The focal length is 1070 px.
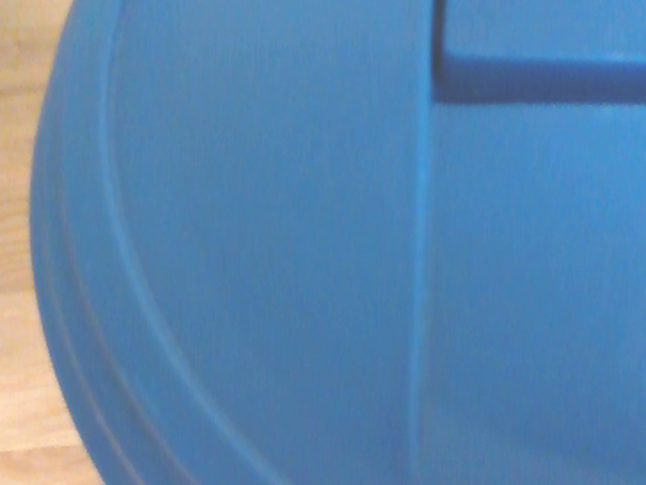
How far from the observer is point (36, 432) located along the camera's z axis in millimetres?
346

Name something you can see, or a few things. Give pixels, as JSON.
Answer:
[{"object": "blue lid", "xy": [478, 304]}]

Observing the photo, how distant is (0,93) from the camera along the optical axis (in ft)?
1.319

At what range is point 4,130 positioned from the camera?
395mm

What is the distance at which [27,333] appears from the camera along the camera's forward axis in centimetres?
36.1

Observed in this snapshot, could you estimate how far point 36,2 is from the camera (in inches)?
16.49

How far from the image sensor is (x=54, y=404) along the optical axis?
35.1cm

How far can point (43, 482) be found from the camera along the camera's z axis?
0.340 m
